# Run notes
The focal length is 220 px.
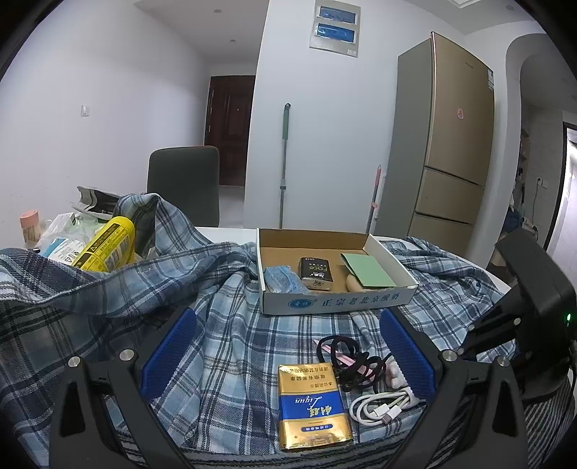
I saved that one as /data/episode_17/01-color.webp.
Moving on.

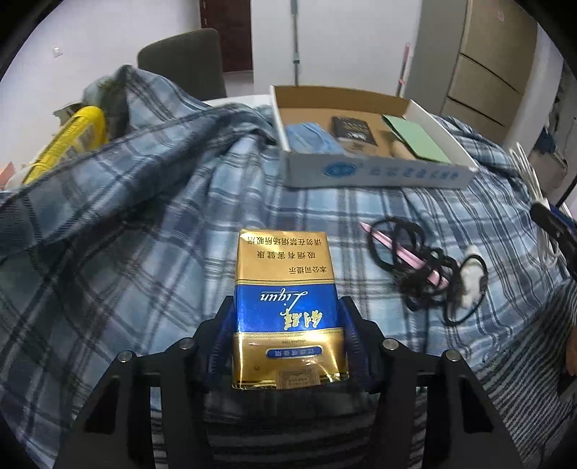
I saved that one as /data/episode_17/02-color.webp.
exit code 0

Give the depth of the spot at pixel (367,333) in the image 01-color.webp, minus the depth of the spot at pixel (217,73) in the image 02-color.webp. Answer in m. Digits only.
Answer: -0.48
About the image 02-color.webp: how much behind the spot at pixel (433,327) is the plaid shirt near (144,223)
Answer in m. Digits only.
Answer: 0.04
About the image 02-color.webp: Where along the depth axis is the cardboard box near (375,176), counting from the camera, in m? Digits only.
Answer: 0.19
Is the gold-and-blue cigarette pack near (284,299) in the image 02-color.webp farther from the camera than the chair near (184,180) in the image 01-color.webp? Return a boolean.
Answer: False
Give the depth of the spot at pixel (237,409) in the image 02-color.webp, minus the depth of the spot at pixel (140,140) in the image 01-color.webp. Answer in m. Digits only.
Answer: -1.65
